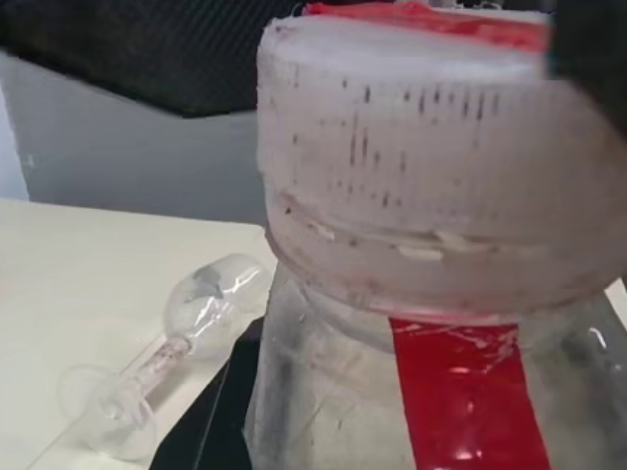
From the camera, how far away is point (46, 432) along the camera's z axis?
1.176 ft

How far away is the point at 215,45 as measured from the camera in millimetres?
87

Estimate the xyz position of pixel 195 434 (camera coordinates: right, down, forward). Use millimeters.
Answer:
(-13, 23, 65)

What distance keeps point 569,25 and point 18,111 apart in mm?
858

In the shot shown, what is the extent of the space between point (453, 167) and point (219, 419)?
1.50 inches

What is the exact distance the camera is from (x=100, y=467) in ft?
1.088

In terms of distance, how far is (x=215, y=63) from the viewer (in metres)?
0.089

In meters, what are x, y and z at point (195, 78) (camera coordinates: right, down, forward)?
(-0.017, -0.023, 0.089)

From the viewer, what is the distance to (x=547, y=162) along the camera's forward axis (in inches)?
2.25

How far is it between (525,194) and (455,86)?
0.043 ft

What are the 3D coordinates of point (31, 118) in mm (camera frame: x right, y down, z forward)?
(-365, -150, 795)

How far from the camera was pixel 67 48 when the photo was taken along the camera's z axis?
73 millimetres

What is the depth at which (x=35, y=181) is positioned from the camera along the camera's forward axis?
0.828 metres

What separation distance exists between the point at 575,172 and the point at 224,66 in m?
0.055

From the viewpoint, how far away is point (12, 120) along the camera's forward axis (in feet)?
2.633

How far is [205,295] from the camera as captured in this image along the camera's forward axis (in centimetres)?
40.6
